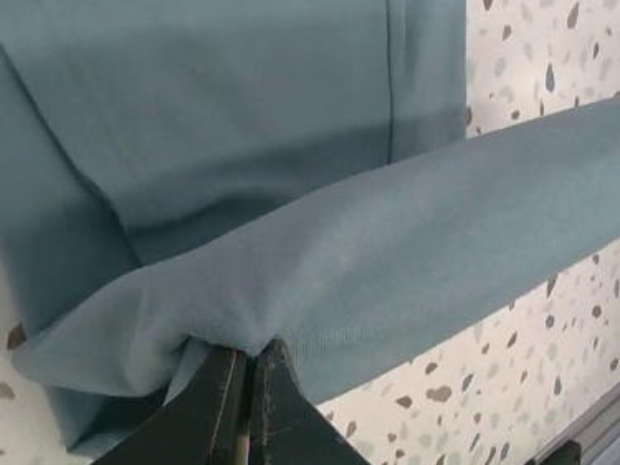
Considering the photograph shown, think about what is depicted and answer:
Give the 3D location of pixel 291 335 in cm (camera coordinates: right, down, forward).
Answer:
(-0.4, 2.3, 14.2)

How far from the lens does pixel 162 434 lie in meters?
0.087

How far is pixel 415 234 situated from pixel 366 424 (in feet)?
0.847

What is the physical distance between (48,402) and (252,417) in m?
0.191

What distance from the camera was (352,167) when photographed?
0.354 meters

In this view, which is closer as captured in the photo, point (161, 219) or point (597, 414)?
point (161, 219)

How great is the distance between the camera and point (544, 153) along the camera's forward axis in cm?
20.1

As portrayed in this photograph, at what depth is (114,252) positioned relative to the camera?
0.868 ft

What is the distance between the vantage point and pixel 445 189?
0.604 ft

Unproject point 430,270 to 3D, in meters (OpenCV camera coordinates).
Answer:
(0.031, 0.010, 0.169)

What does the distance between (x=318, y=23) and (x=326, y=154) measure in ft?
0.214

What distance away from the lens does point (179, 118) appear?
275mm

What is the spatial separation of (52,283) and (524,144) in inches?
7.09

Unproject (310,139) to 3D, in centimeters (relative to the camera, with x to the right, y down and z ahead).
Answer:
(0.0, -4.7, 32.9)

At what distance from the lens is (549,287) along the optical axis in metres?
0.540

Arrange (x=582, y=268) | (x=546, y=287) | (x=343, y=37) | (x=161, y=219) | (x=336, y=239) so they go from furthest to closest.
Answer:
(x=582, y=268)
(x=546, y=287)
(x=343, y=37)
(x=161, y=219)
(x=336, y=239)

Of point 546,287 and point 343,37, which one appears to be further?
point 546,287

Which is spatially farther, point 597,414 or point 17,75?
point 597,414

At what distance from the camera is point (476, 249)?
0.177 meters

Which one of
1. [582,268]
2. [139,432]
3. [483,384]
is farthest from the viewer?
[582,268]

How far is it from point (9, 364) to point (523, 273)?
0.189m

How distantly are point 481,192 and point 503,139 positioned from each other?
0.106ft

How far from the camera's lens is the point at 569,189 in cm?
19.8
